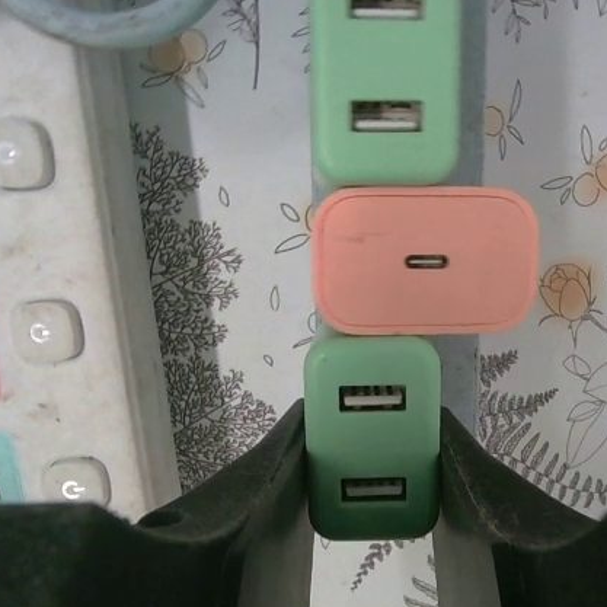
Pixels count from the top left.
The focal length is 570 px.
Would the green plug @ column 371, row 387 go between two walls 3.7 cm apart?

yep

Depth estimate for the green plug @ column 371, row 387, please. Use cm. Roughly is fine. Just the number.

11

